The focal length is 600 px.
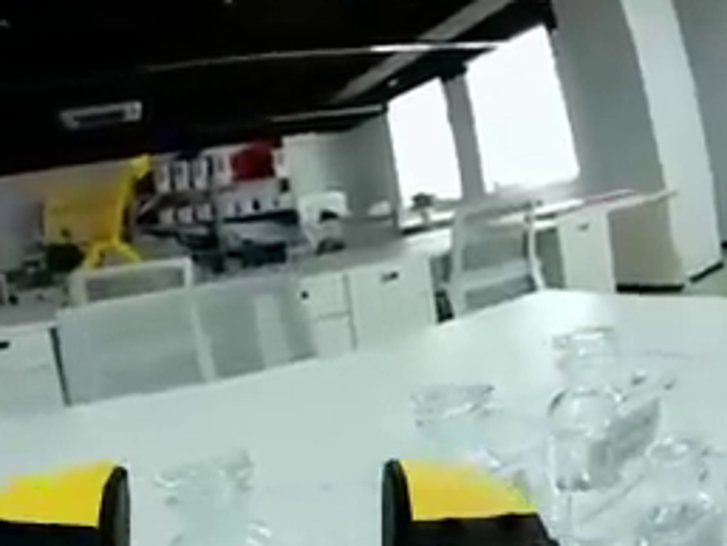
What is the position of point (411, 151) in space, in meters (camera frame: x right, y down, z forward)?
(0.449, -1.087, 5.356)

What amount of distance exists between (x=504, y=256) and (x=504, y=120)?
2987 millimetres

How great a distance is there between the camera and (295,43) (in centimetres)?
485.9

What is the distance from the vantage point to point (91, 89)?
4.540 metres

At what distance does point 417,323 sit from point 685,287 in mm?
2439

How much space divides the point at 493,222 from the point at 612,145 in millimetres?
2115

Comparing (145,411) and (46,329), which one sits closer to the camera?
(145,411)

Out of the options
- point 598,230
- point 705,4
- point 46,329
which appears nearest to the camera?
point 46,329

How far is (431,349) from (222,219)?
13.904 feet

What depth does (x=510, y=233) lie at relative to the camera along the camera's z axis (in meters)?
2.710

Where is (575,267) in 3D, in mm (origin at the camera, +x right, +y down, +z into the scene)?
(1099, 2, 2966)

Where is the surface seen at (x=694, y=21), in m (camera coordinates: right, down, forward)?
(3.056, -2.022, 4.399)

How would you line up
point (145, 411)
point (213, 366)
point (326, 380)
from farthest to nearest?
1. point (213, 366)
2. point (326, 380)
3. point (145, 411)

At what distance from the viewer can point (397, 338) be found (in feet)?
3.541

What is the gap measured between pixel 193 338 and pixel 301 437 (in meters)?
0.431

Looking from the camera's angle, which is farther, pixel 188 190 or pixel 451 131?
pixel 451 131

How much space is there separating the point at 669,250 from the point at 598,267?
1.227m

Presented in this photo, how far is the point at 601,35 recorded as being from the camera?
397.6 centimetres

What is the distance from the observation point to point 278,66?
494.2cm

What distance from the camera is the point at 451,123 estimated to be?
5395 mm

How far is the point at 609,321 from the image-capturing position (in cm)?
89.7

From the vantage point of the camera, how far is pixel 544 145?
505.4 cm

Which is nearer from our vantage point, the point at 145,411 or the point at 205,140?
the point at 145,411
